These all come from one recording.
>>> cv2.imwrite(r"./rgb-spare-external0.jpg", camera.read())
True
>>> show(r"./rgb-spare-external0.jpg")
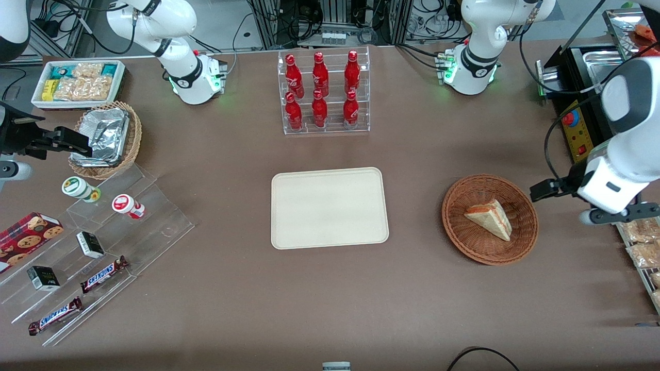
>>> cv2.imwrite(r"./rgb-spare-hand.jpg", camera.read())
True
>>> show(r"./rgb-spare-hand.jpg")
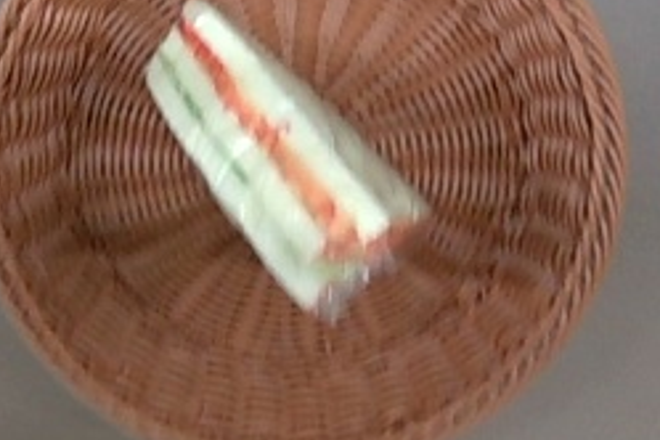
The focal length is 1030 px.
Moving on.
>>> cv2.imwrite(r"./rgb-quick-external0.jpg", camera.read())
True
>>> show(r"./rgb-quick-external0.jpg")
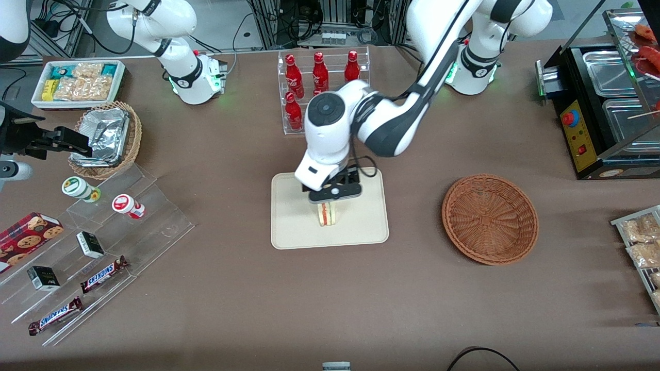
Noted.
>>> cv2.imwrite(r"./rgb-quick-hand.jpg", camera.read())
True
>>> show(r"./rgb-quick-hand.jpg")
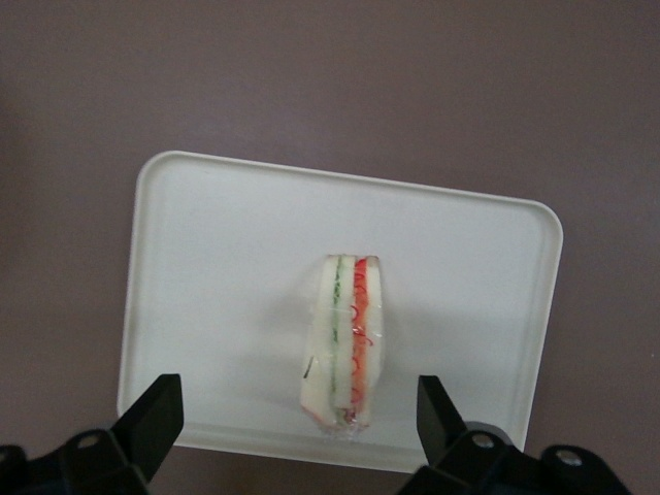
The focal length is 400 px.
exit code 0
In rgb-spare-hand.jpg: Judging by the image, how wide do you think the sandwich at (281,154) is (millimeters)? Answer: About 59 mm.
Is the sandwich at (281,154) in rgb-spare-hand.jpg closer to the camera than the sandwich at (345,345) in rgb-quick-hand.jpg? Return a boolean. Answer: False
